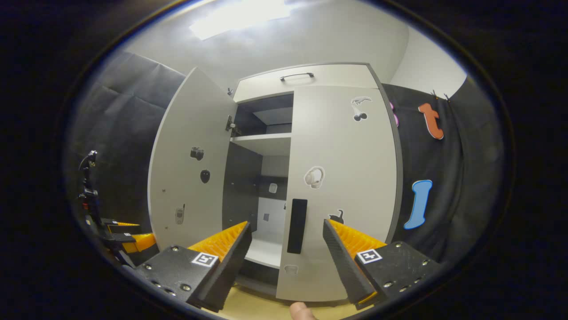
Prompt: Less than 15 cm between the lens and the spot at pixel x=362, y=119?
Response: No.

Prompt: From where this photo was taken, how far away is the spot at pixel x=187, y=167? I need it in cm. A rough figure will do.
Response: 26

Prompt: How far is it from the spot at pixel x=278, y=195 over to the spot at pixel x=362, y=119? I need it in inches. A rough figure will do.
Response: 19

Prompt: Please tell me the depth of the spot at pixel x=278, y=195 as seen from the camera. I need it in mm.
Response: 597

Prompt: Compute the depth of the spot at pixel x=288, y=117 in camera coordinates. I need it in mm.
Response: 532

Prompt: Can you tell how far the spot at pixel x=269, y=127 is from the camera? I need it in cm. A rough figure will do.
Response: 63

